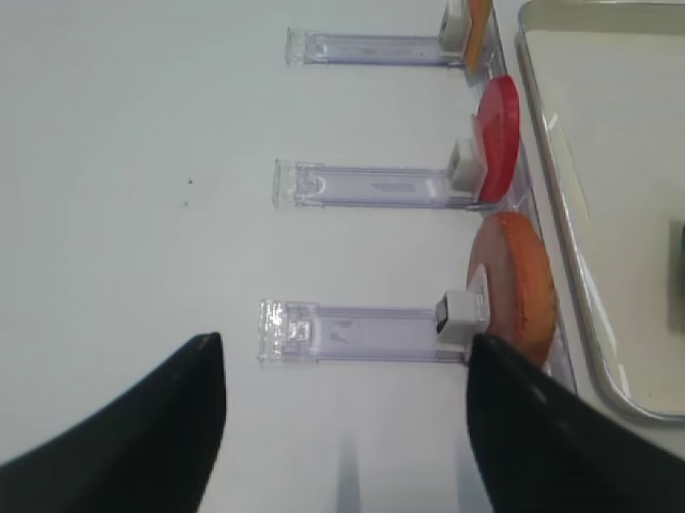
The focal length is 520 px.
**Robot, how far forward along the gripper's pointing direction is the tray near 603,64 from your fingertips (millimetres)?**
Close to 377 millimetres.

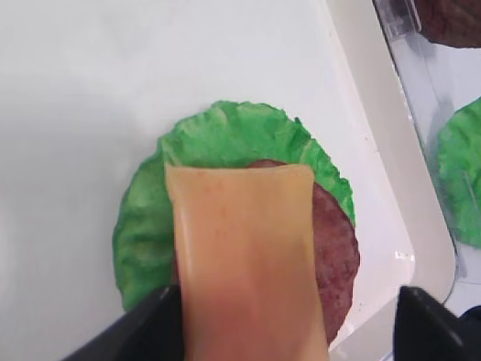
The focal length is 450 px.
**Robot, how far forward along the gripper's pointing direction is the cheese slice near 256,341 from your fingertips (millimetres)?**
Close to 9 millimetres.

